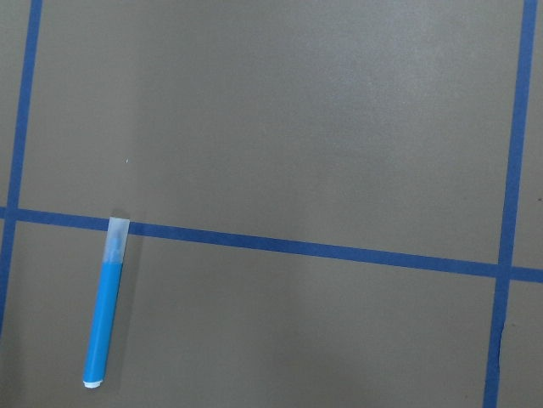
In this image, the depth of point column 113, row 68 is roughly 322 mm.
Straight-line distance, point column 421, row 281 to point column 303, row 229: 97 mm.
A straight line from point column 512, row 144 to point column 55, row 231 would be 366 mm long.
